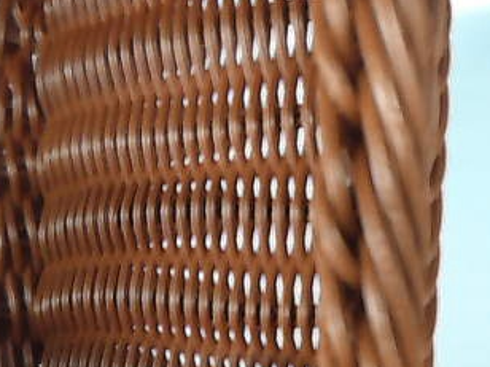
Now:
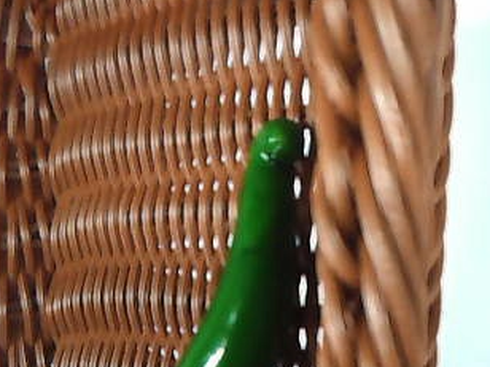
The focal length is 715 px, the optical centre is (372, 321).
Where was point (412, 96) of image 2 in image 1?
moved
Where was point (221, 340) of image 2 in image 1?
moved
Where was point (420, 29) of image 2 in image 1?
moved
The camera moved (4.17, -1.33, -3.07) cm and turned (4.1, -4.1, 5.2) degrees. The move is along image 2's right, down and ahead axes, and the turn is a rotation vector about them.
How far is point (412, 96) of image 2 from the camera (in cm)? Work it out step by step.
Same point in image 1: it moved, so can't triangulate
Depth by eye ≈ 9.4 cm
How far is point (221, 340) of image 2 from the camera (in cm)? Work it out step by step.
Same point in image 1: it moved, so can't triangulate
Depth by eye ≈ 16.8 cm
